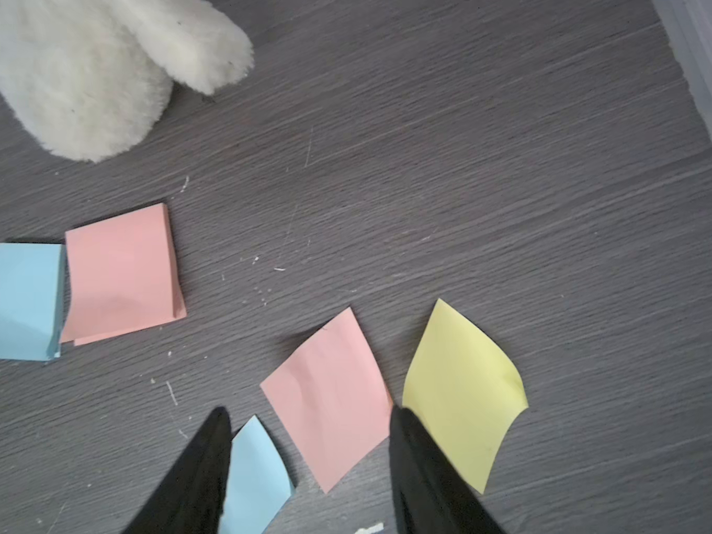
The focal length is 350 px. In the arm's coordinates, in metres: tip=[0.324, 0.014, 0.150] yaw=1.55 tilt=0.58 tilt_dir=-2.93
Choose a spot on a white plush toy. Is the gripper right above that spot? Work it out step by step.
White plush toy: pixel (85, 27)
Going straight down, the gripper lands at: (350, 328)
Gap right in the picture ≈ -0.119 m
Gap up in the picture ≈ 0.143 m
Picture right, in the arm's axes = (cos(yaw), sin(yaw)) = (cos(1.55), sin(1.55)) = (0.021, 1.000)
Picture up, in the arm's axes = (-sin(yaw), cos(yaw)) = (-1.000, 0.021)
Move = gap right × picture right + gap up × picture up = -0.119 × (0.021, 1.000) + 0.143 × (-1.000, 0.021) = (-0.145, -0.116) m
Goal = tip + move = (0.324, 0.014) + (-0.145, -0.116) = (0.179, -0.102) m
Length of the move = √((-0.145)² + (-0.116)²) = 0.186 m
Lined up (within 0.02 m)? 0.186 ≥ 0.02, so no
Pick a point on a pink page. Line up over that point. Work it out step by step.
Pink page: pixel (326, 389)
Going straight down, the gripper lands at: (350, 328)
Gap right in the picture ≈ -0.015 m
Gap up in the picture ≈ -0.034 m
Picture right, in the arm's axes = (cos(yaw), sin(yaw)) = (cos(1.55), sin(1.55)) = (0.021, 1.000)
Picture up, in the arm's axes = (-sin(yaw), cos(yaw)) = (-1.000, 0.021)
Move = gap right × picture right + gap up × picture up = -0.015 × (0.021, 1.000) + (-0.034) × (-1.000, 0.021) = (0.034, -0.016) m
Goal = tip + move = (0.324, 0.014) + (0.034, -0.016) = (0.358, -0.002) m
Length of the move = √(0.034² + (-0.016)²) = 0.038 m
Lined up before the move (within 0.02 m)? 0.038 ≥ 0.02, so no
